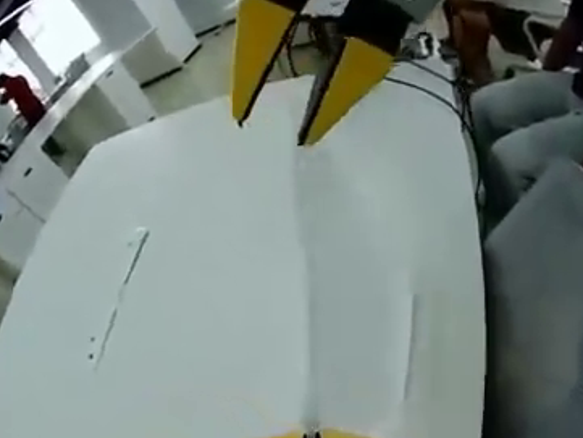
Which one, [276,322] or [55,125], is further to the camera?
[55,125]

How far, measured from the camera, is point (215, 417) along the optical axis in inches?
14.13

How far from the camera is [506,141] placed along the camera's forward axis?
0.756m

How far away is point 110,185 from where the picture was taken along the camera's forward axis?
85.3 centimetres

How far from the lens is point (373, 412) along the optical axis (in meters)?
0.303

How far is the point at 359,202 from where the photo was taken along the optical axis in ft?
1.589

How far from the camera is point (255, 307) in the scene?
17.26 inches

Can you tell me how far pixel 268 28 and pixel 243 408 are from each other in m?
0.384

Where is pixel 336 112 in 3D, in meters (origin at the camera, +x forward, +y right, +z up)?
(0.126, 0.017, 0.041)

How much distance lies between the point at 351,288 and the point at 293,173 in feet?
0.802

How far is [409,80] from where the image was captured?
64.2 centimetres

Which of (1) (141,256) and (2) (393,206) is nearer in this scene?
(2) (393,206)

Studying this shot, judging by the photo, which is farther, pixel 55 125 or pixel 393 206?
pixel 55 125

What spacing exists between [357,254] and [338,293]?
59 millimetres

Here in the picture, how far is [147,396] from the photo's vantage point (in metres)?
0.410

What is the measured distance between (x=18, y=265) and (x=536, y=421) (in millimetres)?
2663

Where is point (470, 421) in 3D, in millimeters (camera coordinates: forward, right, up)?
(259, 178, -193)

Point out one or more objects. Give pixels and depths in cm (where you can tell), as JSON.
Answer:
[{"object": "thin strip", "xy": [117, 301], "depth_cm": 55.4}, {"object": "white table", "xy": [168, 369], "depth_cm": 42.7}, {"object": "grey mesh chair", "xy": [580, 369]}, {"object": "black cable", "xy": [427, 89]}, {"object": "clear plastic zip bag", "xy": [338, 304]}]
